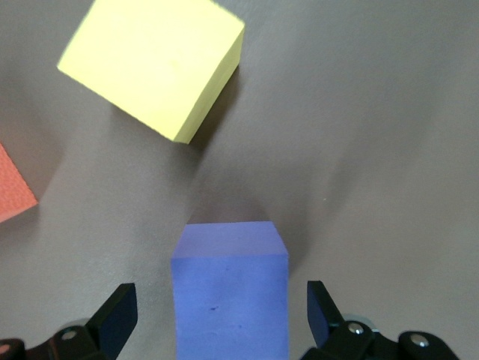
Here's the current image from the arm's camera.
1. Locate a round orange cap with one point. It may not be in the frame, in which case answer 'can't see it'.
can't see it
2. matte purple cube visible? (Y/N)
Y
